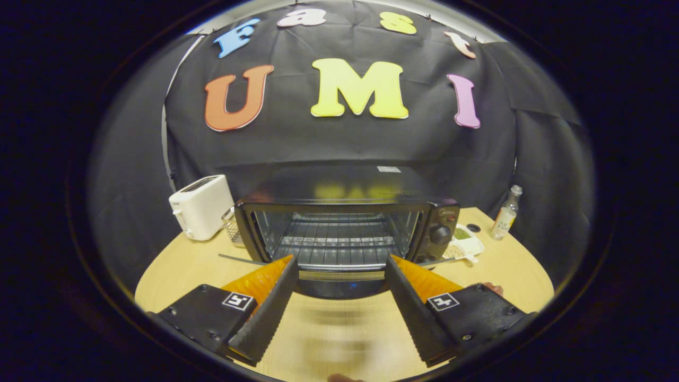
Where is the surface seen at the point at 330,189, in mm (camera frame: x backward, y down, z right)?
(-261, -10, -22)

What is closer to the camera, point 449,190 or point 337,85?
point 337,85

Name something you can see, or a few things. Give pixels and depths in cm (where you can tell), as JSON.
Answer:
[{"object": "control knob", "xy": [440, 235], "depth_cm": 22.4}, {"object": "small wire basket", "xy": [232, 226]}, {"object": "wooden bench", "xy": [180, 265]}, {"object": "toaster oven", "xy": [345, 213], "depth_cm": 22.0}, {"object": "small clear bottle", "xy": [506, 213]}, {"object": "white toaster", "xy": [200, 206], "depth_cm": 34.0}]

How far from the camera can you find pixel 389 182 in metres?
0.296

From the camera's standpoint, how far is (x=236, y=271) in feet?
0.940

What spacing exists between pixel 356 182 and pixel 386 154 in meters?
0.341

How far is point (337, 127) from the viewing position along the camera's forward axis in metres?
0.532

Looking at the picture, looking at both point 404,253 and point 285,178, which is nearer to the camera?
point 404,253

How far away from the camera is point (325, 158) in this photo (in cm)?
56.6

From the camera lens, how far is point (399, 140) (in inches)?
22.02

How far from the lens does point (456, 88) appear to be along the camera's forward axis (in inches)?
17.67

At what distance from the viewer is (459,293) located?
0.063m

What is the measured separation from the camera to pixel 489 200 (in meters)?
0.686

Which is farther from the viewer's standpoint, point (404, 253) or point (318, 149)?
point (318, 149)

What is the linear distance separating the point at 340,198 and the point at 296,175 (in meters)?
0.150

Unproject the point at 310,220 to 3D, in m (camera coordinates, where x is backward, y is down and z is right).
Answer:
(-0.421, 0.076, -0.086)

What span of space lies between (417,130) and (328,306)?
0.658 meters

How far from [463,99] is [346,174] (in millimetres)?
669
